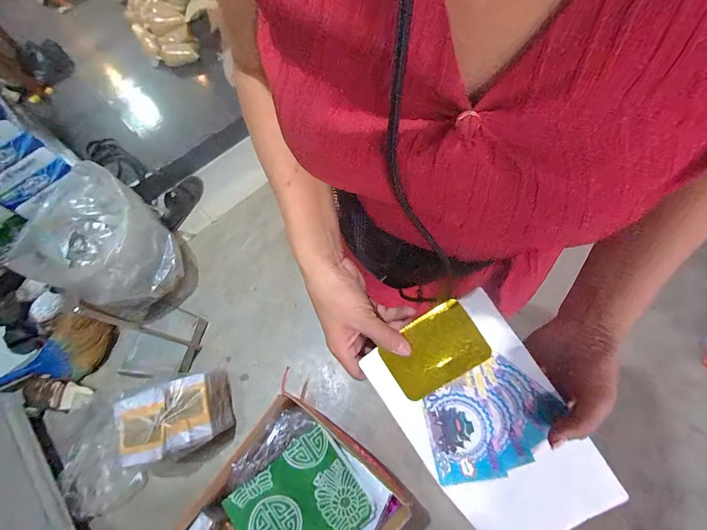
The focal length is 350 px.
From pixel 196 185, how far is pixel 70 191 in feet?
1.509

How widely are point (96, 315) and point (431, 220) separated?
4.372 ft

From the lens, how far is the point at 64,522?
3.291 ft

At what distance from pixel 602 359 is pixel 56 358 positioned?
1572 mm

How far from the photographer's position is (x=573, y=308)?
343 mm

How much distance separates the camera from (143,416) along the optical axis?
978mm

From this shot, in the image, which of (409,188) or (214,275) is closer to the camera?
(409,188)

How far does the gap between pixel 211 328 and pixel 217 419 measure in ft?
1.149

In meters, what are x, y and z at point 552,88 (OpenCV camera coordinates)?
(0.083, -0.073, 0.145)

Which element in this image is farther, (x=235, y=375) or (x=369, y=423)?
(x=235, y=375)

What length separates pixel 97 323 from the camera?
1288mm

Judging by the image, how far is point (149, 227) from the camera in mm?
1247

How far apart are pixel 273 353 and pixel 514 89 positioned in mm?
1251

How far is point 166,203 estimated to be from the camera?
1.482 m

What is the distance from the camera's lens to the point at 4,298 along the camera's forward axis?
1.378 meters

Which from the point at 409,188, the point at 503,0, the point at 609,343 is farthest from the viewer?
the point at 609,343

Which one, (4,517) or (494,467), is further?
(4,517)

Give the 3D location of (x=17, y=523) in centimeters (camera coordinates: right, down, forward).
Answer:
(-91.0, 70.0, 94.6)

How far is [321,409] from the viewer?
3.727 ft

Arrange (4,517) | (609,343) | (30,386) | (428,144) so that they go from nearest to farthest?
(428,144), (609,343), (4,517), (30,386)

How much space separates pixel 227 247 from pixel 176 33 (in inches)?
44.70

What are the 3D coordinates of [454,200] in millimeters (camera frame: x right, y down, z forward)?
(61, -39, 209)

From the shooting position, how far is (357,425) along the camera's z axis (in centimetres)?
108.2
